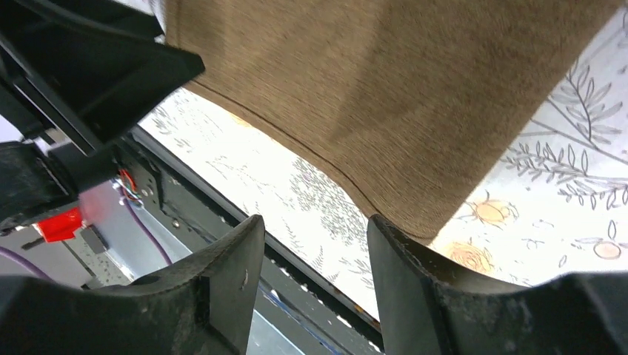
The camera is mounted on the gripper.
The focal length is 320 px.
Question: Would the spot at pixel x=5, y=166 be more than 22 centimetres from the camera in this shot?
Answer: Yes.

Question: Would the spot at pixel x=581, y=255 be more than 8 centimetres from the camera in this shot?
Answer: Yes.

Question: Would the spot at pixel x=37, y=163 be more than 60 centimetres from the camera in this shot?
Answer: No.

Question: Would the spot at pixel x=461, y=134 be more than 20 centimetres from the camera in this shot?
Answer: No.

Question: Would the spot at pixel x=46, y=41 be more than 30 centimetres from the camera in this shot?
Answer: No.

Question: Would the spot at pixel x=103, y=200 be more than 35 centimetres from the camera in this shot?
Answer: Yes.

